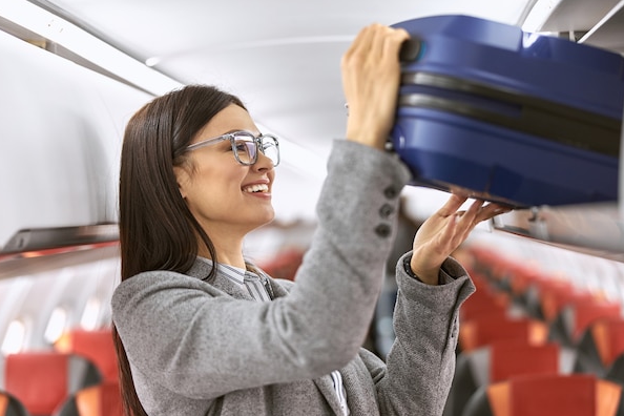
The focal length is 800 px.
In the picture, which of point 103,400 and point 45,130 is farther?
point 103,400

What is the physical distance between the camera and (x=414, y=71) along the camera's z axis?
4.02 feet

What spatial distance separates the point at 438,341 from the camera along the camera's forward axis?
1.75m

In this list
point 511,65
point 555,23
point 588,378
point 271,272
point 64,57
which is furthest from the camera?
point 271,272

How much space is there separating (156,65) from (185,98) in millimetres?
1592

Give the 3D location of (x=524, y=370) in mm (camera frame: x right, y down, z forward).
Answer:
(1150, 877, 4330)

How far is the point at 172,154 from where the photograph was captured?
167 cm

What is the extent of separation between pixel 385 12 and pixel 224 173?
4.46 feet

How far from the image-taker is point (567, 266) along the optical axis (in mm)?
17441

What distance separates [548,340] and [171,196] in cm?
863

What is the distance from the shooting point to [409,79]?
1228 millimetres

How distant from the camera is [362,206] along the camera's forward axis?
1196 mm

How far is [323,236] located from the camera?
121cm

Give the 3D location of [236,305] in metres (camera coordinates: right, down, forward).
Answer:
(-0.13, 0.17, 1.36)

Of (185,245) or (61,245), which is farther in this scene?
(61,245)

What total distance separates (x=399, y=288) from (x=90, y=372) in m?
2.83

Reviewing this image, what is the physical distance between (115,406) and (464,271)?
1951 mm

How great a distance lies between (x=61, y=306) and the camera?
8403 millimetres

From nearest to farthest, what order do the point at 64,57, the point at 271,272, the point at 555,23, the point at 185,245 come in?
the point at 185,245 < the point at 555,23 < the point at 64,57 < the point at 271,272

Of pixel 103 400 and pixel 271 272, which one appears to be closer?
pixel 103 400

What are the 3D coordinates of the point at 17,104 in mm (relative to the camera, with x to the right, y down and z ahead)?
(-825, -290, 2235)

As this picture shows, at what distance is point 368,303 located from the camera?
122cm

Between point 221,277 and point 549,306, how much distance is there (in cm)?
1044
